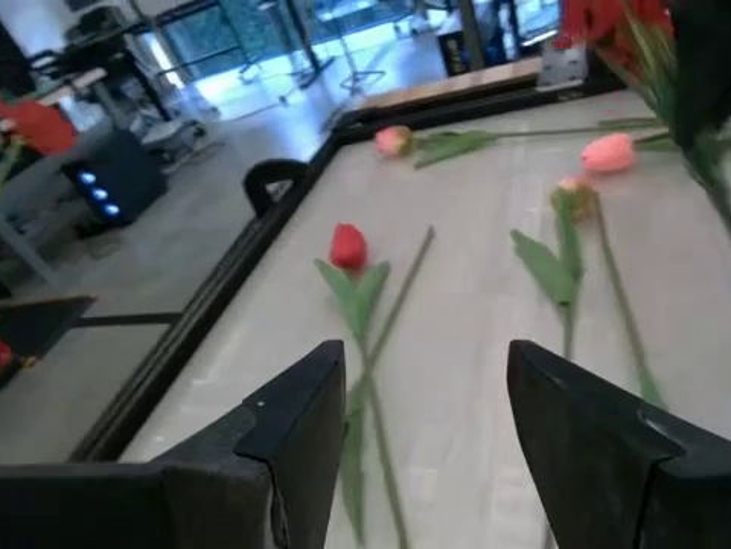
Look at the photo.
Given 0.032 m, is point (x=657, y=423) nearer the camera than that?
No.
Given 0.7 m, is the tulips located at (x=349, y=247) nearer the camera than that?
Yes.
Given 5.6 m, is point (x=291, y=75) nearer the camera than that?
Yes.
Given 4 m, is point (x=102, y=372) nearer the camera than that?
Yes.
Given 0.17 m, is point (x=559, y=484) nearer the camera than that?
Yes.
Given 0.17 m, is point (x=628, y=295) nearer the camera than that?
No.
